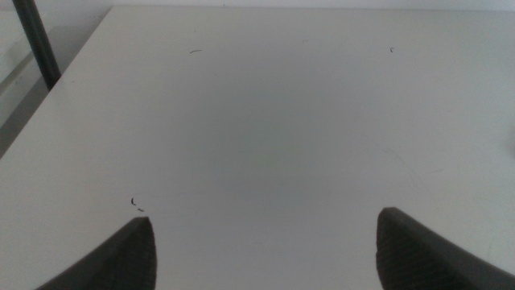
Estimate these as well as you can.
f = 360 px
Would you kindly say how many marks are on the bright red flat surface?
The flat surface is actually pale grey or whitish, not bright red, and it has a few small marks.
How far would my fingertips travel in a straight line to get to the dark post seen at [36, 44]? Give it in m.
~0.387 m.
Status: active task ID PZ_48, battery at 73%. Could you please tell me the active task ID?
PZ_48
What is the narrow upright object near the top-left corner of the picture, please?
A dark post
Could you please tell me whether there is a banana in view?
No, there isn't.
